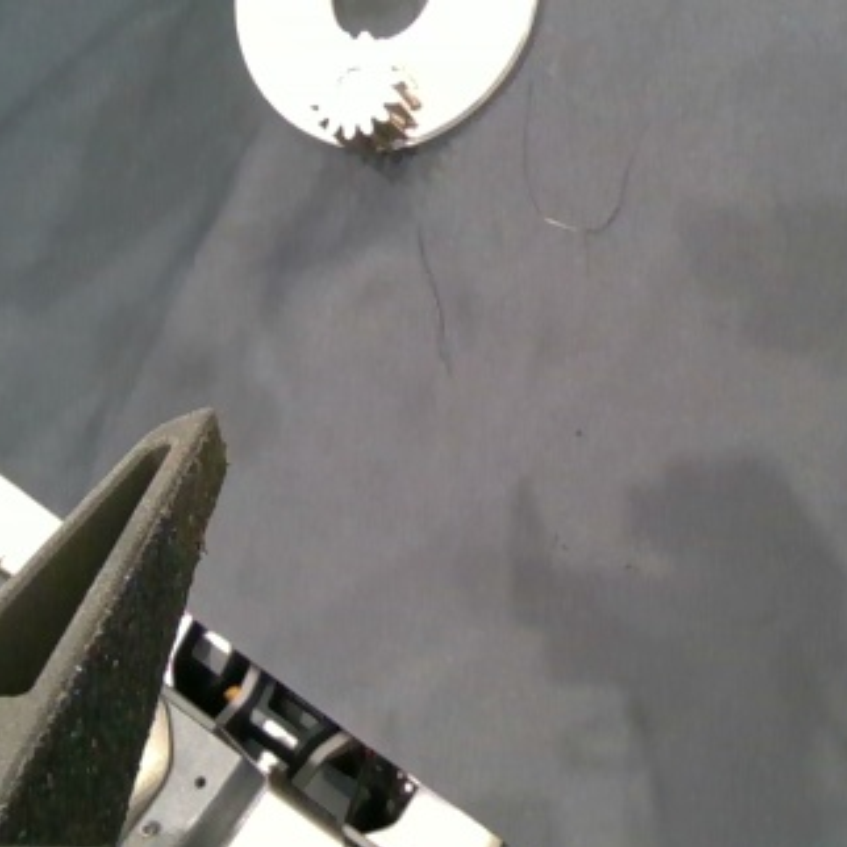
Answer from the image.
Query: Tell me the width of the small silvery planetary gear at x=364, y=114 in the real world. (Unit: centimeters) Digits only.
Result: 3.7
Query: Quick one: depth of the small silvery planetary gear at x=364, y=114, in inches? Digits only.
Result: 13.9
